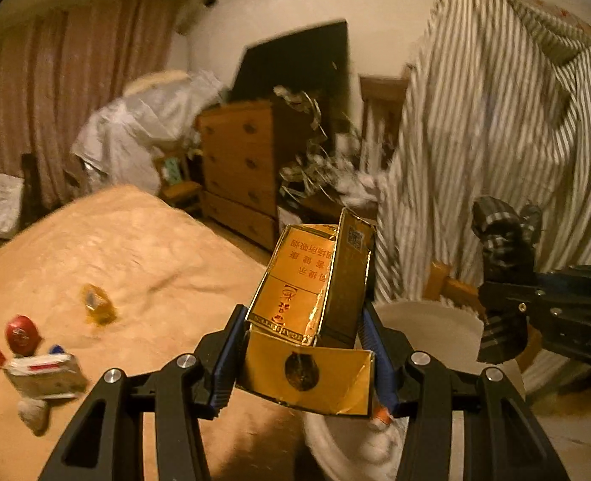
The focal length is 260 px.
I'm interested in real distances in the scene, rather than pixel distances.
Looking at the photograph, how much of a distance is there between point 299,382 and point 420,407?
0.041m

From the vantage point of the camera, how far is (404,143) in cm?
69.3

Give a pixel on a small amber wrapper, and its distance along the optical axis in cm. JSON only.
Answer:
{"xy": [97, 308], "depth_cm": 31.1}

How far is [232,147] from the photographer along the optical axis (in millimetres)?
1372

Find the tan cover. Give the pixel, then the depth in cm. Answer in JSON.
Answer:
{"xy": [133, 255], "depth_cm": 50.1}

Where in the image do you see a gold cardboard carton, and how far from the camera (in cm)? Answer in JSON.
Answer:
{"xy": [315, 302], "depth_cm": 10.0}

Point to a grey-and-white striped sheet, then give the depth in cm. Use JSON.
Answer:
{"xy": [493, 115], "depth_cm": 47.3}

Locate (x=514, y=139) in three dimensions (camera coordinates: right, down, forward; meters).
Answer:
(0.552, -0.263, 0.448)

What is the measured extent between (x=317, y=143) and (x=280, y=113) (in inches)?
9.07

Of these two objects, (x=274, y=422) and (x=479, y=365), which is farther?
(x=479, y=365)

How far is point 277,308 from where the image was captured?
0.100 meters

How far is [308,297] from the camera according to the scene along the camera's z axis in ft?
0.333

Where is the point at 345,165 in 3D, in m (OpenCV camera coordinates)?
(0.214, -0.324, 1.083)

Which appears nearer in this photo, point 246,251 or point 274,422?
point 274,422

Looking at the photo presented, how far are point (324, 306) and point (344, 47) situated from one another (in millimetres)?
1432

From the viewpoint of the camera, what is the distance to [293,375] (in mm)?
77

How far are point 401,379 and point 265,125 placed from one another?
3.973ft

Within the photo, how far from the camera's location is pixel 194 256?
469mm

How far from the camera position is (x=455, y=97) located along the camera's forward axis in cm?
52.7

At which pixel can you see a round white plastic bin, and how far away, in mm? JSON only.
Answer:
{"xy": [426, 319], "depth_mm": 309}

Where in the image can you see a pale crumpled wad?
(35,413)

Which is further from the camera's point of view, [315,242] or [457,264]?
[457,264]

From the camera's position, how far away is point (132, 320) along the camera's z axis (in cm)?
32.7
